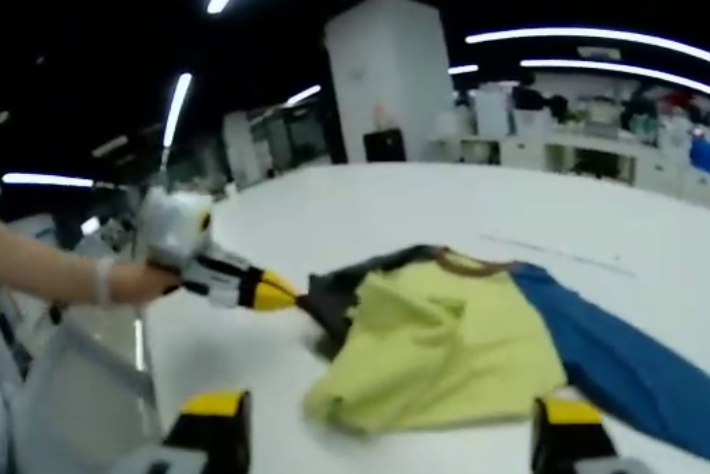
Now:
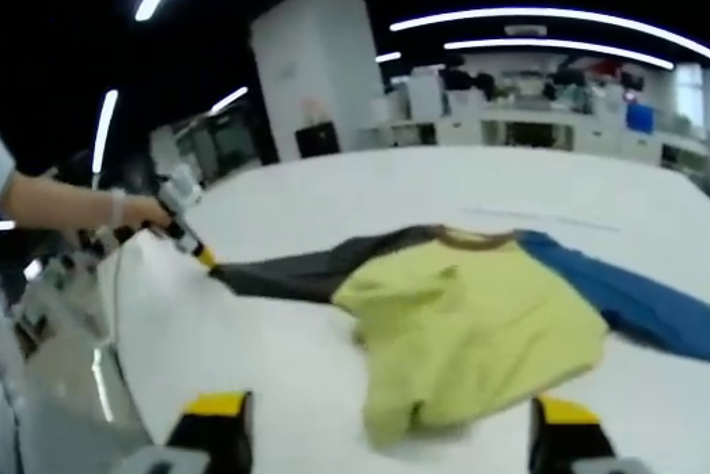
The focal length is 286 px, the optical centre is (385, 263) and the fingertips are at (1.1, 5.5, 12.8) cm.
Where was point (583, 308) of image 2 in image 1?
[548, 354]
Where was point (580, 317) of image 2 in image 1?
[540, 362]
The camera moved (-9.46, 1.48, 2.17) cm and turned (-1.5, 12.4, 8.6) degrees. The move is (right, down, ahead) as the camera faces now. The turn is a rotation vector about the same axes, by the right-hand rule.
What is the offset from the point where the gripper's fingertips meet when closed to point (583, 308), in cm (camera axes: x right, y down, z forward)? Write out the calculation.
Match in image 1: (548, 354)
Lens distortion: too large to triangulate
Estimated depth ~ 24.7 cm
Right of the camera ~ 20.9 cm
Down from the camera ~ 4.9 cm
Offset = (right, down, depth) - fingertips = (20.9, 4.9, 24.7) - (1.1, 5.5, 12.8) = (19.8, -0.6, 11.9) cm
Between the fingers? no
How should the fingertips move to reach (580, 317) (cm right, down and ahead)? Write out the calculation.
Match in image 1: (540, 362)
Lens distortion: too large to triangulate
Estimated depth ~ 24.0 cm
Right of the camera ~ 20.0 cm
Down from the camera ~ 5.6 cm
Offset = (right, down, depth) - fingertips = (20.0, 5.6, 24.0) - (1.1, 5.5, 12.8) = (18.9, 0.1, 11.2) cm
Between the fingers? no
